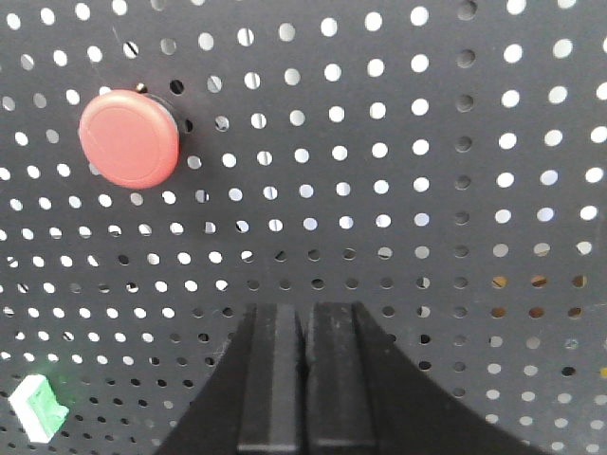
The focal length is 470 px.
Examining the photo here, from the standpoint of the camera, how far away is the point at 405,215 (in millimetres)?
201

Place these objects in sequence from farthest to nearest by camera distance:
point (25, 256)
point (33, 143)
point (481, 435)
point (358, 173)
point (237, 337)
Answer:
point (25, 256) > point (33, 143) > point (358, 173) > point (237, 337) > point (481, 435)

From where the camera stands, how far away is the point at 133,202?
0.221 meters

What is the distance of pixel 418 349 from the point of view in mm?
228

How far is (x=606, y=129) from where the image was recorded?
17.8 centimetres

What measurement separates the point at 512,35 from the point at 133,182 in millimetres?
155

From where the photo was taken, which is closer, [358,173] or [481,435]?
[481,435]

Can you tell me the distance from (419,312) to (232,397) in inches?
6.22

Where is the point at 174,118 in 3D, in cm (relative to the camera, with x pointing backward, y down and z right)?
(-20.1, -4.0, -5.4)

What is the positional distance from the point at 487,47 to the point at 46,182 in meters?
0.200

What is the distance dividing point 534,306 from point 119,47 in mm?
208

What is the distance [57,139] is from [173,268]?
3.10 inches

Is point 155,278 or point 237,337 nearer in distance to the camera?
point 237,337

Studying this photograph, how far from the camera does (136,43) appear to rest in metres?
0.191

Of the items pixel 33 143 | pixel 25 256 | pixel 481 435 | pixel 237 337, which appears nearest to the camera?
pixel 481 435

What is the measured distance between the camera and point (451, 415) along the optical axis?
0.069 meters

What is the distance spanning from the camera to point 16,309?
10.38 inches

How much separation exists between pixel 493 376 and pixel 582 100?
133 mm

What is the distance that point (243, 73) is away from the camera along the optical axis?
189 millimetres

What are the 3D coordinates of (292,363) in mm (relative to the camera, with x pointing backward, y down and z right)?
(-86, 27, -2)

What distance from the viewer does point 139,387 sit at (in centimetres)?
27.3

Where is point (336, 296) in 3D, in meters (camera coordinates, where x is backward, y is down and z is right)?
(-0.224, 0.040, 0.016)

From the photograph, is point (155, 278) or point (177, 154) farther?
point (155, 278)
